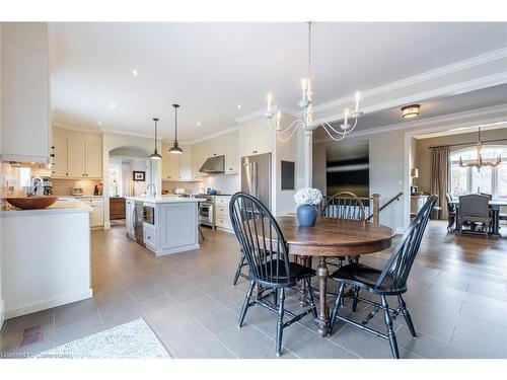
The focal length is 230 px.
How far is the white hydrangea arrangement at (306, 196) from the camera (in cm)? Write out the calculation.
Edges: (293, 197), (322, 195)
True size: about 24.9 cm
Apparent size = sqrt((322 - 293)^2 + (197 - 195)^2) = 29 px
Depth = focal length * true size / apparent size = 230 * 24.9 / 29 = 197.5 cm
